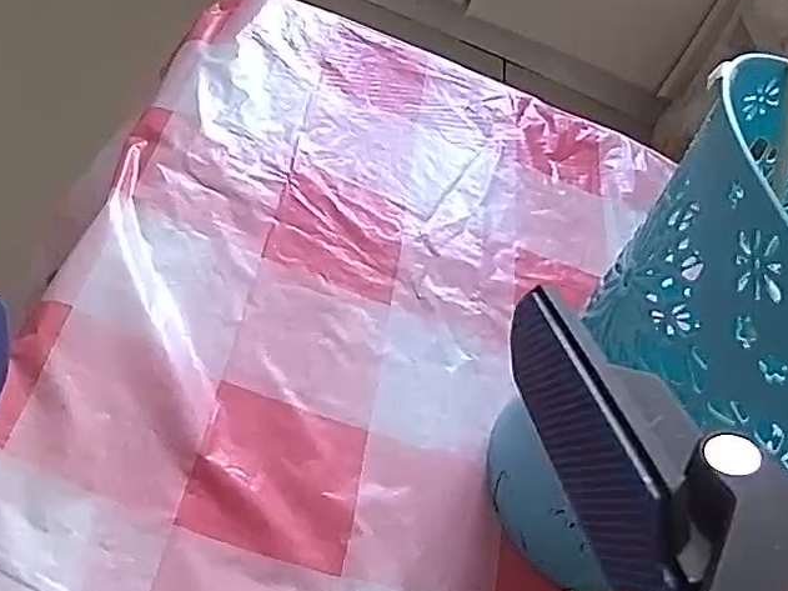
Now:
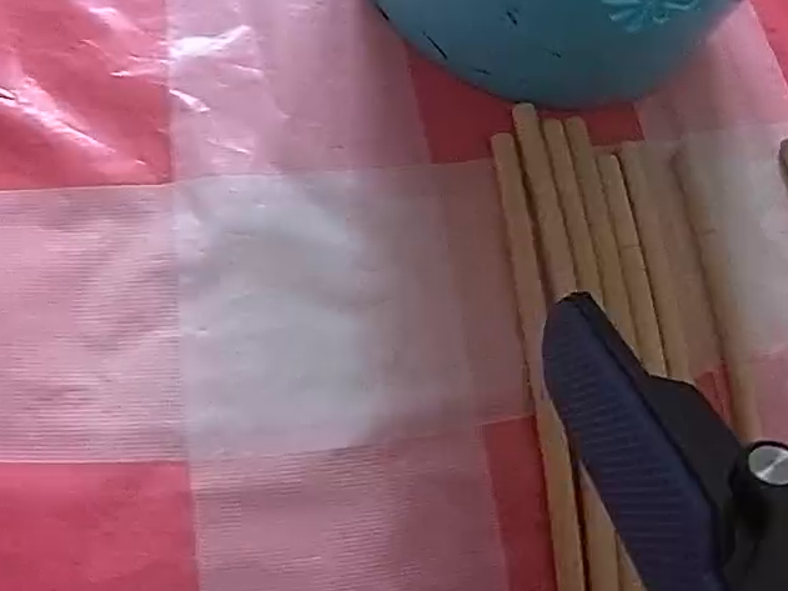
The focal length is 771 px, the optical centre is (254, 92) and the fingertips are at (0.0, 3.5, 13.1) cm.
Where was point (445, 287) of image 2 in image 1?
out of view
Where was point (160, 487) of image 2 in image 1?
out of view
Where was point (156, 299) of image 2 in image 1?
out of view
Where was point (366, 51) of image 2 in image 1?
[478, 526]
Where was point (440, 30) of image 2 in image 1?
[529, 532]
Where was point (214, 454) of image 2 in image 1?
out of view
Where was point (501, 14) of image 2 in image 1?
[575, 543]
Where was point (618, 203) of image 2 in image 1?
out of view
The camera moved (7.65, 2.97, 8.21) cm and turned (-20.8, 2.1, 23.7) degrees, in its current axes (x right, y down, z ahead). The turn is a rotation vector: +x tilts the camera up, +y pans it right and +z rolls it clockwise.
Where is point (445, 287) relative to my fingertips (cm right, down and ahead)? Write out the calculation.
Same point in image 1: out of view, so can't triangulate
Depth by eye ≈ 14.7 cm
Right of the camera ≈ 3.8 cm
Down from the camera ≈ 3.9 cm
From the fingertips = (right, down, depth) − fingertips = (3.8, 3.9, 14.7) − (0.0, 3.5, 13.1) = (3.8, 0.4, 1.6) cm
If I closed now, would that point be between the fingertips? maybe
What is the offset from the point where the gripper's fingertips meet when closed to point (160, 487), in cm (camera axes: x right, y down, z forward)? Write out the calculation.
Same point in image 1: out of view, so can't triangulate
Depth by eye ≈ 12.5 cm
Right of the camera ≈ -1.7 cm
Down from the camera ≈ 7.1 cm
From the fingertips = (right, down, depth) − fingertips = (-1.7, 7.1, 12.5) − (0.0, 3.5, 13.1) = (-1.7, 3.6, -0.6) cm
If I closed now, would that point be between the fingertips? no
